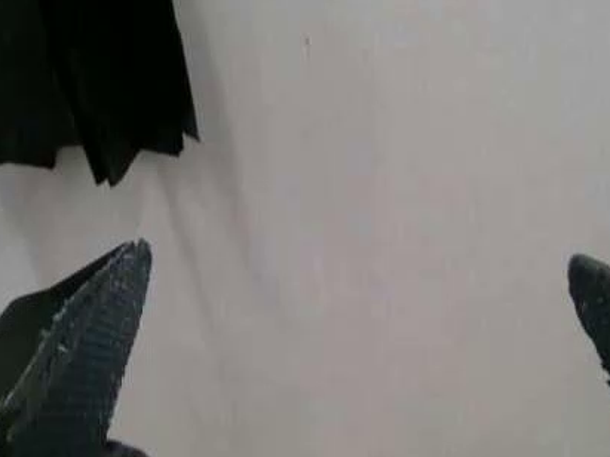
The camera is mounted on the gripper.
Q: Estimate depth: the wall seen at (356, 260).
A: Somewhere near 504 millimetres.
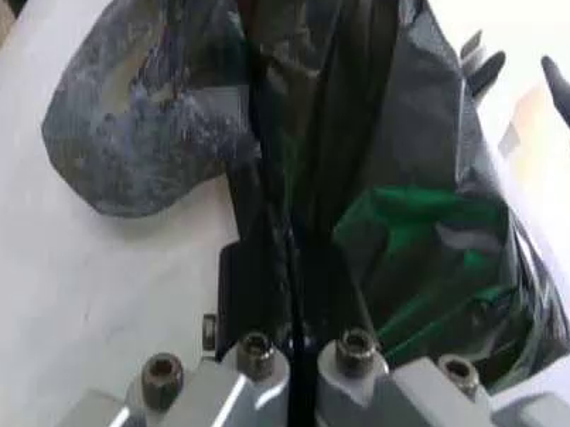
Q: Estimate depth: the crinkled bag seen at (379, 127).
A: Somewhere near 124 millimetres.
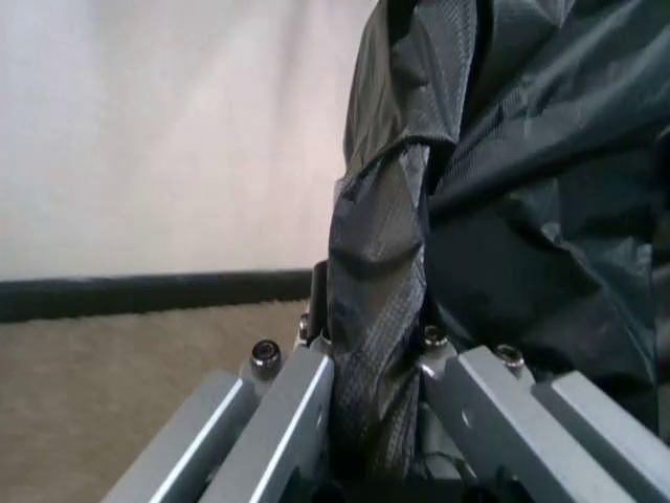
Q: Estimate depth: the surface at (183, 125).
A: Somewhere near 340 millimetres.
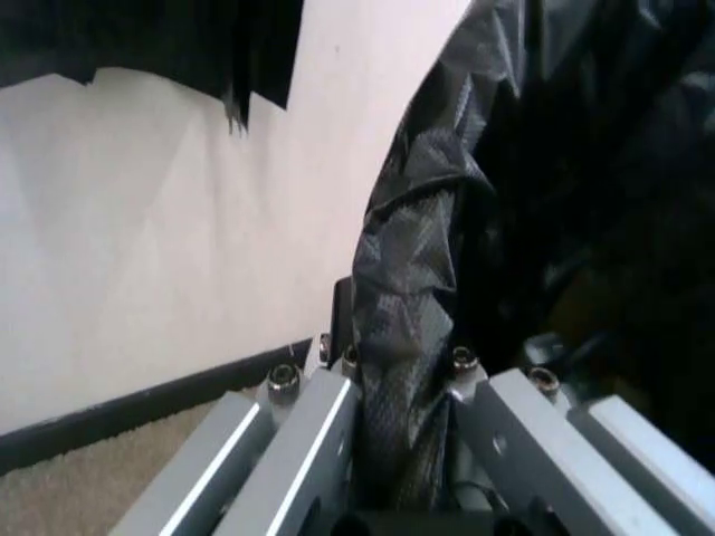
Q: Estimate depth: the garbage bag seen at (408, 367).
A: Somewhere near 90 millimetres.
